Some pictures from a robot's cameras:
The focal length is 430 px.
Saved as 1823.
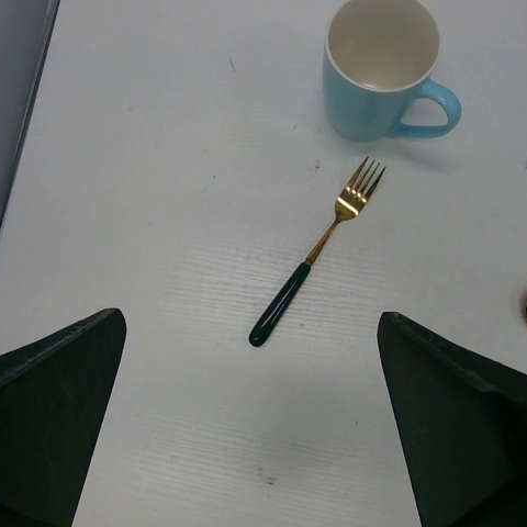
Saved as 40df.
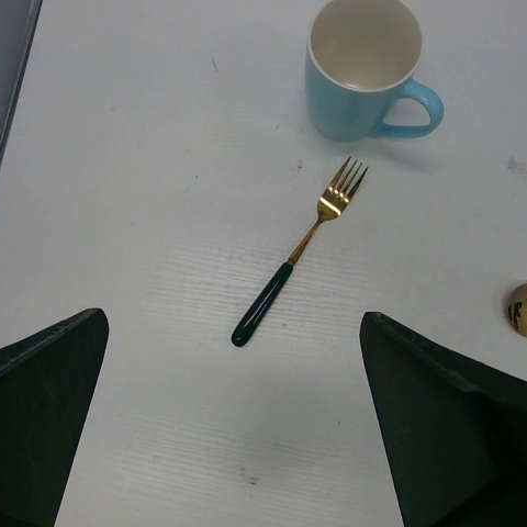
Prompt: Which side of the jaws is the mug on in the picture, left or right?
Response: Right

